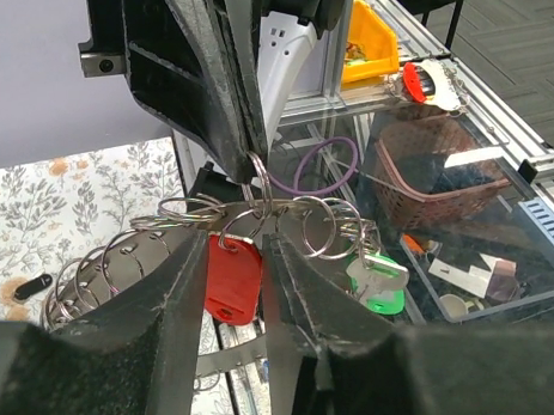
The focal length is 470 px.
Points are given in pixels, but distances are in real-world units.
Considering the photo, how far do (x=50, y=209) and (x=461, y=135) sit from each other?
67.6cm

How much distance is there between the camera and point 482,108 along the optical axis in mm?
853

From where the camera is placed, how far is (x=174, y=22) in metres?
0.168

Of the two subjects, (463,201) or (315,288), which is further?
(463,201)

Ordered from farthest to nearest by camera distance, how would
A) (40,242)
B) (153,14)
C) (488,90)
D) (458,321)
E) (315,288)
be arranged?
(488,90) → (40,242) → (458,321) → (153,14) → (315,288)

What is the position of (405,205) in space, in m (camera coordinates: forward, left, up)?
(0.701, -0.188, 0.004)

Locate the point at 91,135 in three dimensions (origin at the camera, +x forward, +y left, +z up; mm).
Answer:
(793, 327, 126)

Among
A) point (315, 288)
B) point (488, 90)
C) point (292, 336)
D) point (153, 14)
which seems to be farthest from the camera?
point (488, 90)

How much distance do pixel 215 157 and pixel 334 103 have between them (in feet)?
2.385

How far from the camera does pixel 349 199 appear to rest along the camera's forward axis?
70.4cm

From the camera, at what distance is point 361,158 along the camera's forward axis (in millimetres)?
763

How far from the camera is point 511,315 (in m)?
0.588

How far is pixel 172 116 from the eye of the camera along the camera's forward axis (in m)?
0.175

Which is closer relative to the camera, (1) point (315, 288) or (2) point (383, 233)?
(1) point (315, 288)

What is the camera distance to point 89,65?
18.7 cm

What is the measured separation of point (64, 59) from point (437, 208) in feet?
1.980

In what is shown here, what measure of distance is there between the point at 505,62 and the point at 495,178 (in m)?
2.057

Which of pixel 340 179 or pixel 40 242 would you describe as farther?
pixel 340 179

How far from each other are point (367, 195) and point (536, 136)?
329 millimetres

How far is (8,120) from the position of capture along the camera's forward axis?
28.39 inches

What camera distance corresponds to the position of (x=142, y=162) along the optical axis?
29.18 inches

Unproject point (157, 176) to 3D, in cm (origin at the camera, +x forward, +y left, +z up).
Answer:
(72.0, 18.8, 4.9)

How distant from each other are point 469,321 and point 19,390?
2.012ft
